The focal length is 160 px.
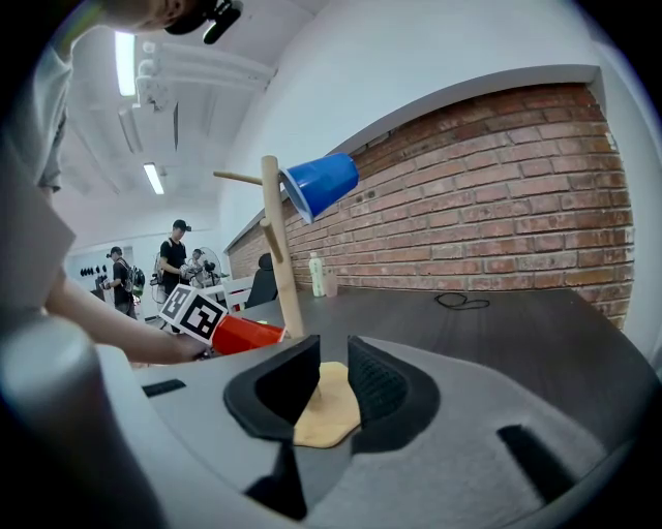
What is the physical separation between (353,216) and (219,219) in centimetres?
423.3

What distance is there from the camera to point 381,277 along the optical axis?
0.711 metres

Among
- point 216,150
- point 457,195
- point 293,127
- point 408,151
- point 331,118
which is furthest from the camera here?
point 216,150

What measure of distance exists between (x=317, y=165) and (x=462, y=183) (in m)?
0.557

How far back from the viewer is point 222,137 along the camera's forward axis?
1927mm

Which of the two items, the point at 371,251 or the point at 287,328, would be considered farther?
the point at 371,251

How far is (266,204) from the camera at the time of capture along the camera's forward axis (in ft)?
0.546

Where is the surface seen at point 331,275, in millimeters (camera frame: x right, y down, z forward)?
(-3, 77, 745)

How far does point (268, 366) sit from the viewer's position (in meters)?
0.064

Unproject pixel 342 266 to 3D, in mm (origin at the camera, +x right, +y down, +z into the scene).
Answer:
(61, 37, 880)

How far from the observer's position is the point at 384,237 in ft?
2.206

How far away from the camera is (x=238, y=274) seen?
3135 mm

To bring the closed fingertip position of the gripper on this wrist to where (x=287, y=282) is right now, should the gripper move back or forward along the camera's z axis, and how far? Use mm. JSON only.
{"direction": "forward", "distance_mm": 65}

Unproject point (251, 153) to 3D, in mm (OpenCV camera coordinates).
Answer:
(-878, -1162, 1398)

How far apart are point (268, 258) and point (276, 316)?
0.805 m

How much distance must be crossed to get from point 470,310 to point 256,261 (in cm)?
224.3

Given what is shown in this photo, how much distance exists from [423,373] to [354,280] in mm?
785

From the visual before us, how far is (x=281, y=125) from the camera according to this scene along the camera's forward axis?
2.983 feet

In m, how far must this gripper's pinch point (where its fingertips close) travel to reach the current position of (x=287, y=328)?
0.092

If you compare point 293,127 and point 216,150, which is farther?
point 216,150

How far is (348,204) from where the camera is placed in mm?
791

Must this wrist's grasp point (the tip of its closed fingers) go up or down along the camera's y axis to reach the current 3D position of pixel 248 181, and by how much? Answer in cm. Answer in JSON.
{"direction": "up", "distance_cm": 14.9}

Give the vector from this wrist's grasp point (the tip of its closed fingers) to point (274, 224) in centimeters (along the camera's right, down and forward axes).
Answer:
(-5.8, -9.2, 6.0)

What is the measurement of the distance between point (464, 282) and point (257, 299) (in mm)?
1321

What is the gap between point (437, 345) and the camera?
0.255 m

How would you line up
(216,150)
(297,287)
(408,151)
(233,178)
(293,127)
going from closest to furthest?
(233,178) < (408,151) < (293,127) < (297,287) < (216,150)

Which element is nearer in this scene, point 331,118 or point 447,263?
point 447,263
